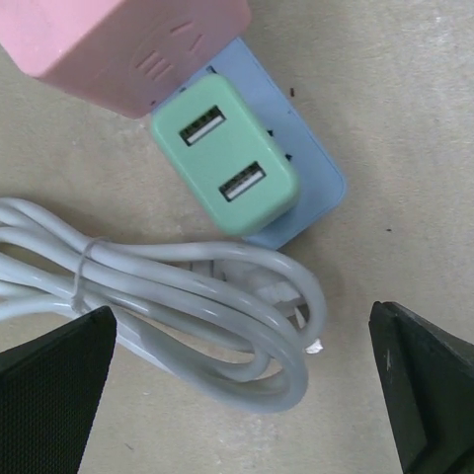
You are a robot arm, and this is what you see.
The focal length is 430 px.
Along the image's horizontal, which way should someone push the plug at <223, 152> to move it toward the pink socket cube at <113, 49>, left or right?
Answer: left
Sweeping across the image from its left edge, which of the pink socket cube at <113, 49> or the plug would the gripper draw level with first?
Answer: the pink socket cube
